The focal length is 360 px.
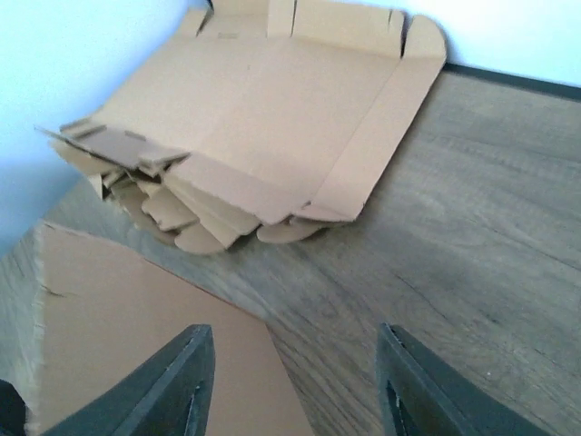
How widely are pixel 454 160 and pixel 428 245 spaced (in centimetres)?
10.5

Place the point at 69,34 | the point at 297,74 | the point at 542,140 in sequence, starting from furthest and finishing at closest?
the point at 69,34 → the point at 297,74 → the point at 542,140

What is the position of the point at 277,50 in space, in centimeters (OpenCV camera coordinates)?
(-1.8, -26.0, 54.8)

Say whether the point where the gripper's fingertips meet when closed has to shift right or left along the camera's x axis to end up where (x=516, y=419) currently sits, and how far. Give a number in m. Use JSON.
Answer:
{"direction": "right", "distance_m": 0.033}

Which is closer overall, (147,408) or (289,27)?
(147,408)

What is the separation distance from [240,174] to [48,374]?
1.057ft

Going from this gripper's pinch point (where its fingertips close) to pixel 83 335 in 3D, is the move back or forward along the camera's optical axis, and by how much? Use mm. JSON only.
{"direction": "forward", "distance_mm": 69}

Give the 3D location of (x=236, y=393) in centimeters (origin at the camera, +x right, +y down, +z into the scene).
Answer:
(-3.6, 12.1, 24.2)

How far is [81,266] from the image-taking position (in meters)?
0.19

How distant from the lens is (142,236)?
51.9cm

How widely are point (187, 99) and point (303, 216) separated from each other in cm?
32.8

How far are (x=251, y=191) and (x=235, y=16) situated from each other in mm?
422

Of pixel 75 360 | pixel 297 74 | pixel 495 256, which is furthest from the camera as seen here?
pixel 297 74

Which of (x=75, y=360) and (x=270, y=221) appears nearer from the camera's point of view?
(x=75, y=360)

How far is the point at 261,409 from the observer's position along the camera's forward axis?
259 millimetres

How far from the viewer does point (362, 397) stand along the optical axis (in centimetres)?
30.3

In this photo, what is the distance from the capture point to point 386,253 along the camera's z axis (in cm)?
35.9

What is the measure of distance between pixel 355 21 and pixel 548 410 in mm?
476

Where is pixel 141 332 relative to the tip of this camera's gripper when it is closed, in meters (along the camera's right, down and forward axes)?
(-0.084, 0.030, 0.102)

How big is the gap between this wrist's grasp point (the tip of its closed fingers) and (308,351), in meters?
0.26

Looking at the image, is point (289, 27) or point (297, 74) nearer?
point (297, 74)

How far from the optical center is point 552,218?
314 millimetres

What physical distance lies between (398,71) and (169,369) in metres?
0.49

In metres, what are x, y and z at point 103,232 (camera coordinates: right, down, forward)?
(-0.296, 0.024, 0.562)

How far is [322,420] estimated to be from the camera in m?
0.31

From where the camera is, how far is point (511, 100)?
0.39m

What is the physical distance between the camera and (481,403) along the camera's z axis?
0.186 ft
